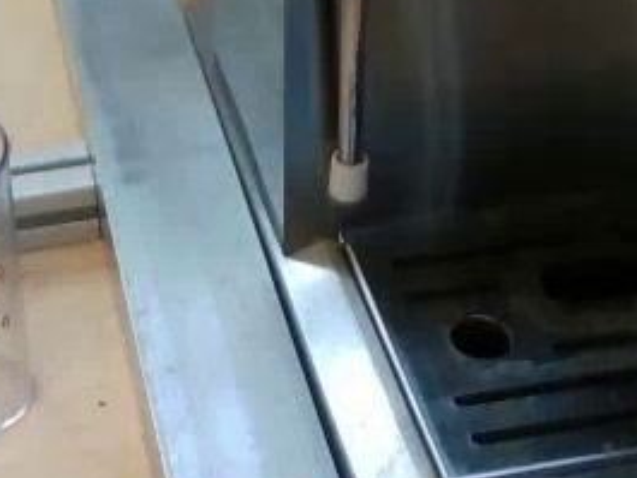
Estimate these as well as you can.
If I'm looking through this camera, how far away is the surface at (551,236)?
approximately 0.499 metres
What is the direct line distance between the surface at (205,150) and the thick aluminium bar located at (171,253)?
approximately 0.059 metres
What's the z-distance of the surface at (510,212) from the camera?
approximately 0.508 metres
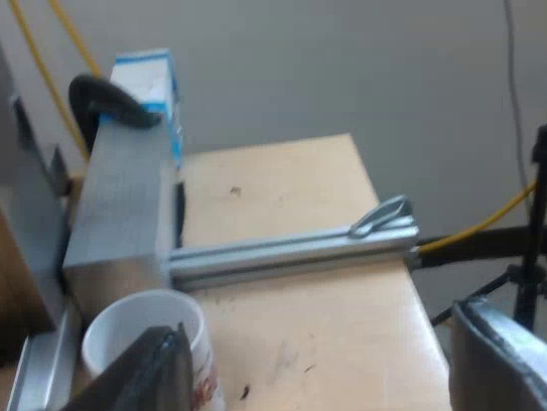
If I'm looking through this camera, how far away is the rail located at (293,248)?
approximately 0.583 metres
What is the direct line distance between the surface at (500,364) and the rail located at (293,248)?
approximately 0.491 metres
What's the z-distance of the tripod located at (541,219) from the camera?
approximately 0.943 metres
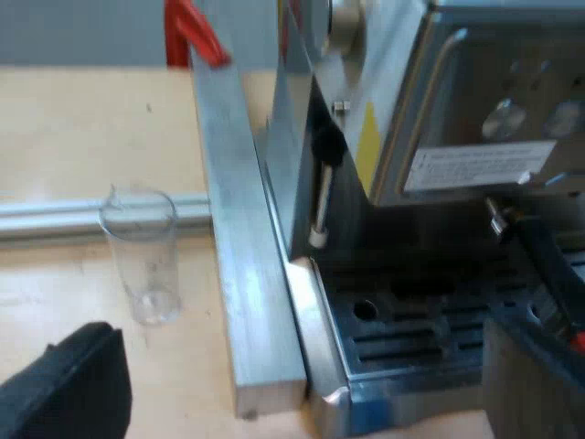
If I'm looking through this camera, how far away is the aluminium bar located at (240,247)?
approximately 0.463 metres
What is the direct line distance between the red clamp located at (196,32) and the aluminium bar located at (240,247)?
approximately 0.285 metres
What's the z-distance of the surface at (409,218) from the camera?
approximately 0.445 metres
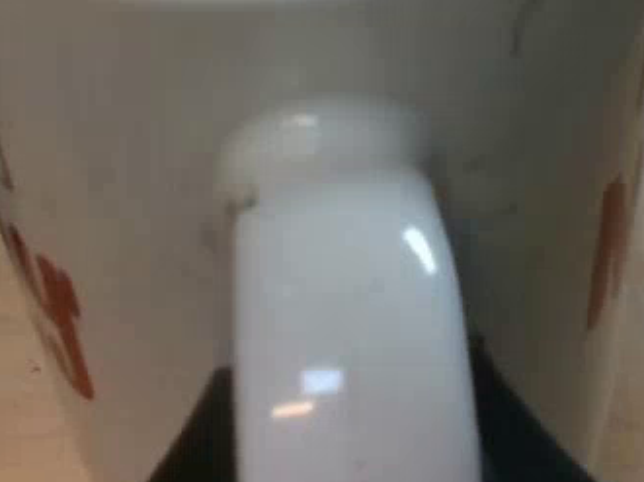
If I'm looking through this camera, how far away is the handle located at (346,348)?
approximately 0.080 metres
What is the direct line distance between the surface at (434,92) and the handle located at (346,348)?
approximately 0.029 metres
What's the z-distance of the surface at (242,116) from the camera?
approximately 0.097 metres
